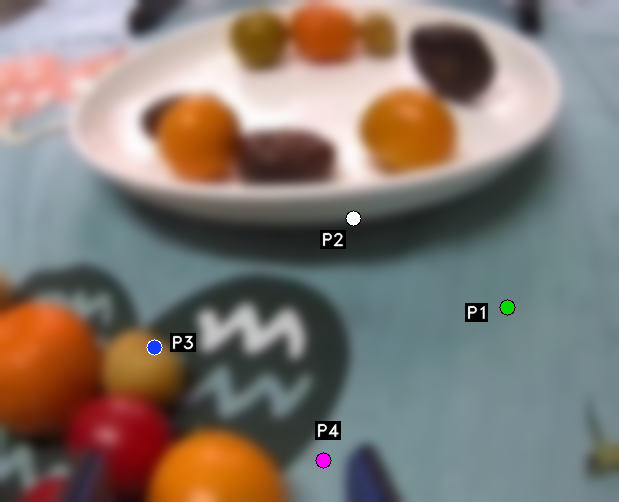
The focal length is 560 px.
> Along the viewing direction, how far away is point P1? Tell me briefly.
Close to 19.1 cm.
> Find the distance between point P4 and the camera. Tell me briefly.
15.4 cm or so.
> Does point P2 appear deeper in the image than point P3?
Yes.
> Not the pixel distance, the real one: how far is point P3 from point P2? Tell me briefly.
Around 8.5 cm.
